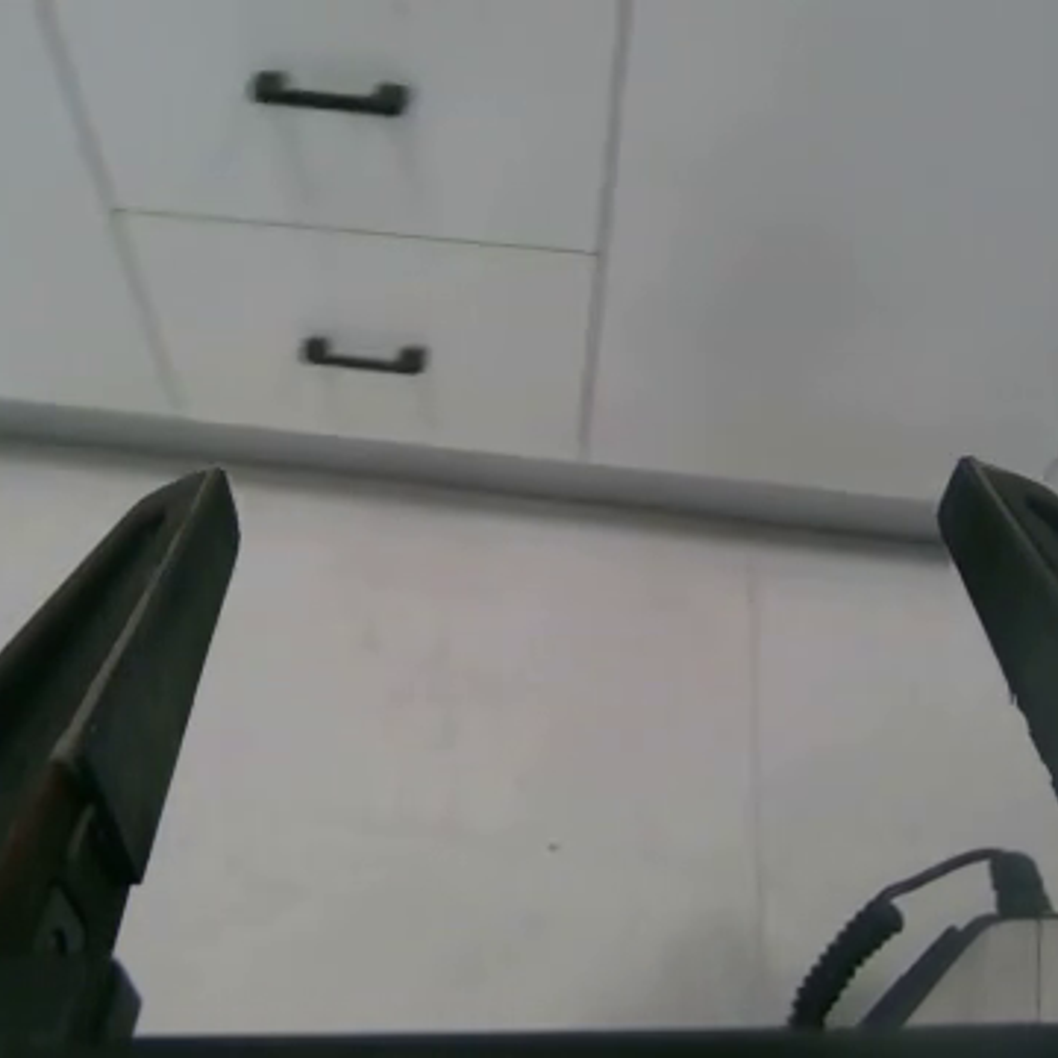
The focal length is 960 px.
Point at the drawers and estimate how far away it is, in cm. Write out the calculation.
Location: (368, 295)
Edges: (163, 317), (584, 357)
Size in pixels = sqrt((584 - 163)^2 + (357 - 317)^2) = 423 px
Physical size ≈ 35.4 cm
Distance from the camera = focal length * physical size / size in pixels = 960 * 35.4 / 423 = 80.3 cm
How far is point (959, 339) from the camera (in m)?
0.71
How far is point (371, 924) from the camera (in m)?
0.71
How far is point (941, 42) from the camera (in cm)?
55.5
